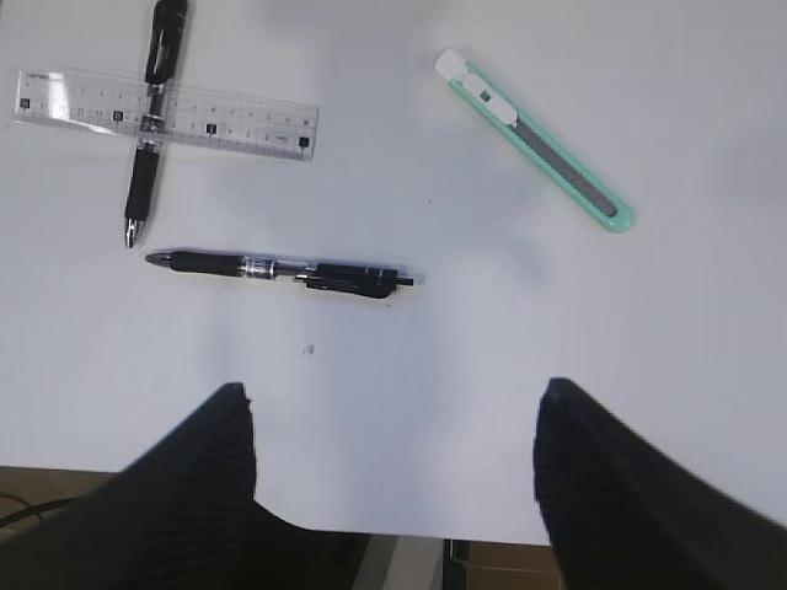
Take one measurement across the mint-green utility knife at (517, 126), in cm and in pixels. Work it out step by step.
True span ~ 12.8 cm
Edge pixels: (440, 56), (627, 227)
Apparent span = sqrt((627 - 440)**2 + (227 - 56)**2) = 253 px
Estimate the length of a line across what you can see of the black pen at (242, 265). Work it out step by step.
True span ~ 14.1 cm
Edge pixels: (151, 254), (406, 286)
Apparent span = sqrt((406 - 151)**2 + (286 - 254)**2) = 257 px
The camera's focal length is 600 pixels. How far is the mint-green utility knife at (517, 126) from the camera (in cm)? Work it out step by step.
Distance = focal length * true span / apparent span = 600 * 12.8 / 253 = 30.4 cm
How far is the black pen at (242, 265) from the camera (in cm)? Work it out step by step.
Distance = focal length * true span / apparent span = 600 * 14.1 / 257 = 32.9 cm
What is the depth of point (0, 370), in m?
0.350
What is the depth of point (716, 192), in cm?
30.2
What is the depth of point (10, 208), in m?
0.349
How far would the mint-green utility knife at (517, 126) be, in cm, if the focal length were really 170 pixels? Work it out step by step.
Distance = focal length * true span / apparent span = 170 * 12.8 / 253 = 8.6 cm
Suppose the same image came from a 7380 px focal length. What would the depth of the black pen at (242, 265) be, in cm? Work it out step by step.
Distance = focal length * true span / apparent span = 7380 * 14.1 / 257 = 404.9 cm
